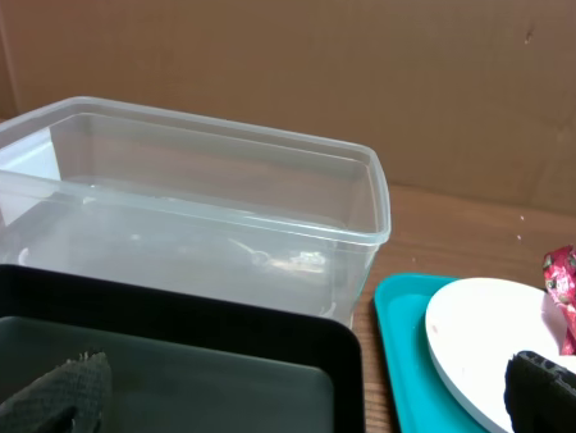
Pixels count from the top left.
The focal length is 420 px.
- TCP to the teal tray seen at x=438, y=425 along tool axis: 12 cm
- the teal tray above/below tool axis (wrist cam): 17 cm down
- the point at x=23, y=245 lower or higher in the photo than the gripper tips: higher
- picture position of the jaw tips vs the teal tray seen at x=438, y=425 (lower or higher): higher
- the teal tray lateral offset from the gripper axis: 9 cm to the right
